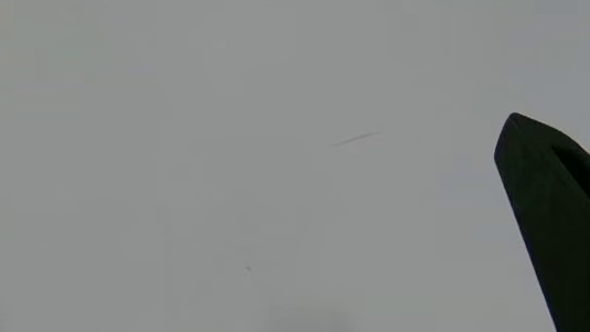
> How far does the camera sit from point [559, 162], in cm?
I'd estimate 12.5 centimetres.
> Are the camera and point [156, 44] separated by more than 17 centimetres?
yes
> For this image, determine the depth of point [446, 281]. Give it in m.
I'd say 0.252 metres.
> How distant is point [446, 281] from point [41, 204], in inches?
My estimate is 5.7 inches.
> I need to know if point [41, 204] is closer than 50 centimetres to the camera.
yes
